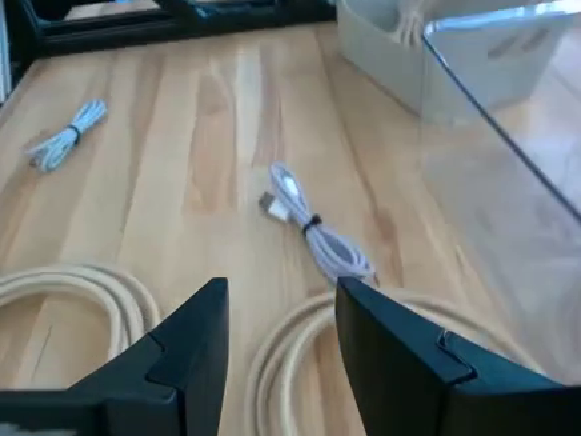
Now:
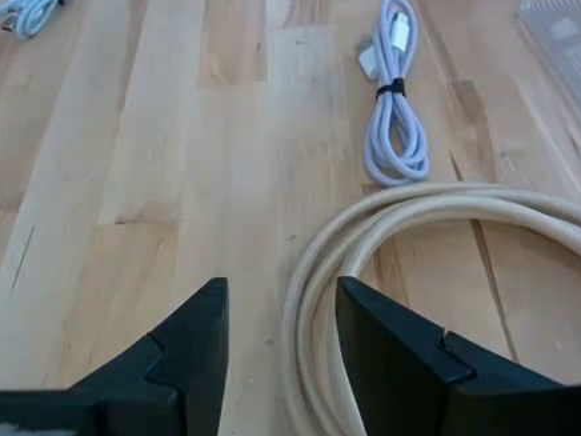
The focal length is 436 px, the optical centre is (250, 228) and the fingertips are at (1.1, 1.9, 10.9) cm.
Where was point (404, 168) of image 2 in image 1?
[354, 268]
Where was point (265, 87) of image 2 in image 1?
[236, 213]
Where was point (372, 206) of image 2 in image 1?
[315, 305]
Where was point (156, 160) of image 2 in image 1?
[151, 272]
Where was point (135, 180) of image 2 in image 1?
[134, 287]
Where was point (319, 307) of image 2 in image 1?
[273, 385]
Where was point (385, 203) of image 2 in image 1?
[325, 303]
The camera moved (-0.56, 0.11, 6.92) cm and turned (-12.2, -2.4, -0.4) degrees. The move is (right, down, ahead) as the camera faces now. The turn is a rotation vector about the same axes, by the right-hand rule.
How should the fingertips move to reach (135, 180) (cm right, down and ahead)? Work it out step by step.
Match in image 1: (134, 287)
Lens distortion: small
With the camera's turn undone = (134, 287) rotated by (12.2, 2.4, 0.4) degrees = (154, 193)
Disparity in x = 154 - 135 = 19 px
Pixels from centre = 154 - 250 = -96 px
Depth = (focal length * move right - pixels from centre * move ahead) / disparity = (436 * (-0.56) - (-96) * 6.92) / 19 = (-244.16 - (-664.32)) / 19 = 420.16 / 19 = 22.1 cm
Right of the camera = (x - centre x) * depth / focal length = (135 - 250) * 22.1 / 436 = -5.8 cm
Down from the camera = (y - centre y) * depth / focal length = (180 - 228) * 22.1 / 436 = -2.4 cm
From the fingertips = (right, down, depth) - fingertips = (-5.8, -2.4, 22.1) - (1.1, 1.9, 10.9) = (-6.9, -4.3, 11.2) cm
Would the fingertips close on that exact spot? no
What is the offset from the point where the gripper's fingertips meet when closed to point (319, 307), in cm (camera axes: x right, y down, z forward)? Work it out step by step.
Match in image 1: (273, 385)
Lens distortion: small
With the camera's turn undone = (273, 385) rotated by (12.2, 2.4, 0.4) degrees = (289, 287)
Disparity in x = 289 - 319 = -30 px
Pixels from centre = 289 - 250 = 39 px
Depth = (focal length * move right - pixels from centre * move ahead) / disparity = (436 * (-0.56) - 39 * 6.92) / (-30) = (-244.16 - 269.88) / (-30) = -514.04 / (-30) = 17.1 cm
Right of the camera = (x - centre x) * depth / focal length = (319 - 250) * 17.1 / 436 = 2.7 cm
Down from the camera = (y - centre y) * depth / focal length = (307 - 228) * 17.1 / 436 = 3.1 cm
From the fingertips = (right, down, depth) - fingertips = (2.7, 3.1, 17.1) - (1.1, 1.9, 10.9) = (1.6, 1.2, 6.2) cm
Would the fingertips close on that exact spot? no
